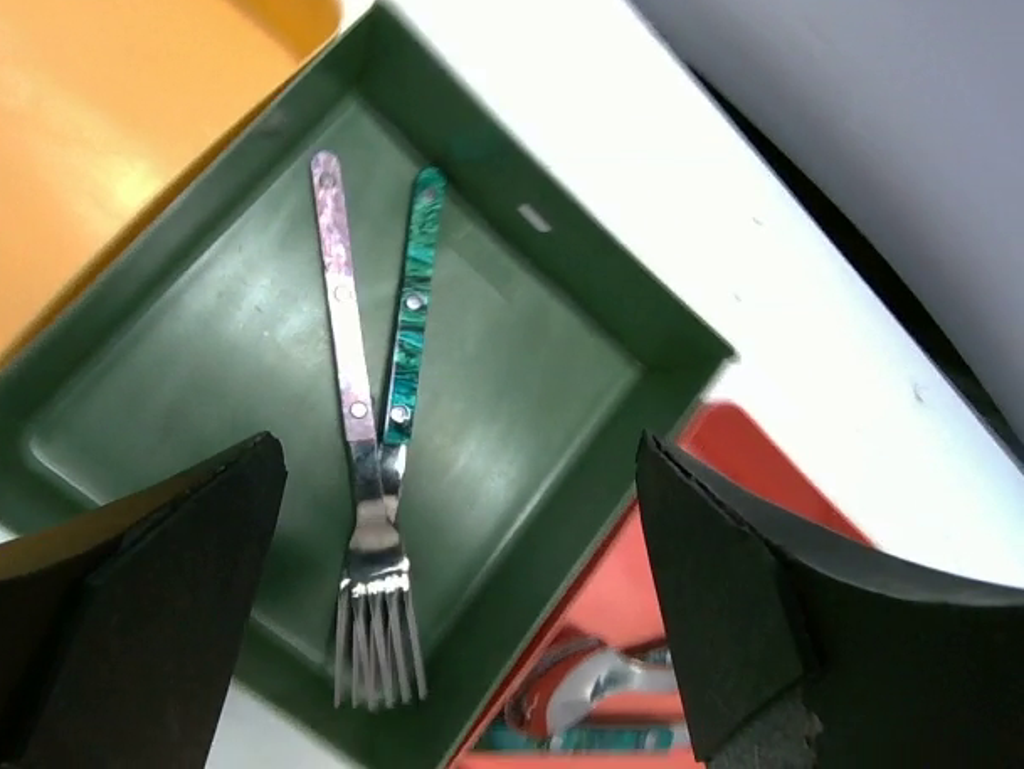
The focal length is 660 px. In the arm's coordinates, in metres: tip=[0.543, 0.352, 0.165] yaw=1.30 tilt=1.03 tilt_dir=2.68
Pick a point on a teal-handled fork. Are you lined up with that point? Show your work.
Teal-handled fork: pixel (375, 609)
Spot straight below the gripper: (378, 449)
Error right in the picture ≈ 0.001 m
Error up in the picture ≈ -0.064 m
Picture right, in the arm's axes = (cos(yaw), sin(yaw)) = (cos(1.30), sin(1.30)) = (0.267, 0.964)
Picture up, in the arm's axes = (-sin(yaw), cos(yaw)) = (-0.964, 0.267)
Move = error right × picture right + error up × picture up = 0.001 × (0.267, 0.964) + (-0.064) × (-0.964, 0.267) = (0.062, -0.016) m
New position = tip + move = (0.543, 0.352) + (0.062, -0.016) = (0.605, 0.336) m
Distance to move = √(0.062² + (-0.016)²) = 0.064 m
Lined up (within 0.02 m)? 0.064 ≥ 0.02, so no
